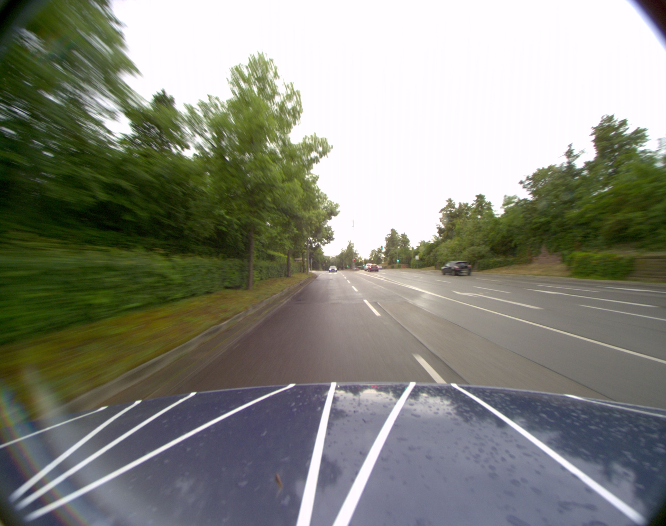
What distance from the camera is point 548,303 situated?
25.6 ft

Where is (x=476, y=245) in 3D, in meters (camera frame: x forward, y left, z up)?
(26.93, -16.37, 2.31)

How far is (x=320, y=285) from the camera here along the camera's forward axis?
1830 cm

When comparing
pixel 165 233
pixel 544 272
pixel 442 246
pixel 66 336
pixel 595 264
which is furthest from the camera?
pixel 442 246

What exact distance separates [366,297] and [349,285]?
18.5 feet

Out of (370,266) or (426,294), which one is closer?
(426,294)

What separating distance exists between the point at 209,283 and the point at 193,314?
180 centimetres

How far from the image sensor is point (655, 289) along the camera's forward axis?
952 centimetres

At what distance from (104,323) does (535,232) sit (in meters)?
27.7

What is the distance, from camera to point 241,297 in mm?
8702

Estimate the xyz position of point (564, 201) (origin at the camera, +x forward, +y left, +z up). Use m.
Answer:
(19.26, -18.94, 5.26)

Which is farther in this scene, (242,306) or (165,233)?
(165,233)

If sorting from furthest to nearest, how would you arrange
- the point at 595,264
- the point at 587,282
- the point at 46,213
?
1. the point at 595,264
2. the point at 587,282
3. the point at 46,213

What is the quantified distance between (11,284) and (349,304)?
7.96 meters

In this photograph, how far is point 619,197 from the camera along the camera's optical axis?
14.2m

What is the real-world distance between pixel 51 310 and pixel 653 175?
25131mm

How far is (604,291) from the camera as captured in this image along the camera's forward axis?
970 centimetres

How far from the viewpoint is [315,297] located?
12.1 metres

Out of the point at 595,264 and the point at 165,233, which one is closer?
the point at 165,233

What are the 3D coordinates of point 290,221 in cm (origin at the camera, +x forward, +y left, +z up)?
(1297, 241, 246)

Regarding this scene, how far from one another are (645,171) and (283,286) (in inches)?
903

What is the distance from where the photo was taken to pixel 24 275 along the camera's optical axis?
2977 mm

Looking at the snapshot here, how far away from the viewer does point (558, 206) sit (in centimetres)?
1986
